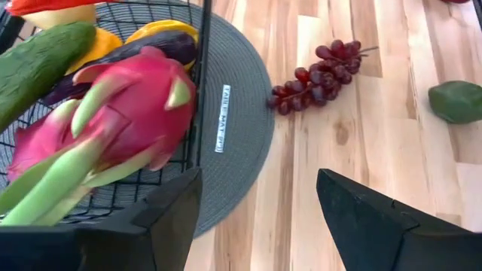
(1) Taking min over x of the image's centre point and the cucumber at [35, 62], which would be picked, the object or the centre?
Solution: The object.
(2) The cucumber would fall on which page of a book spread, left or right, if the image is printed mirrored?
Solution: Right.
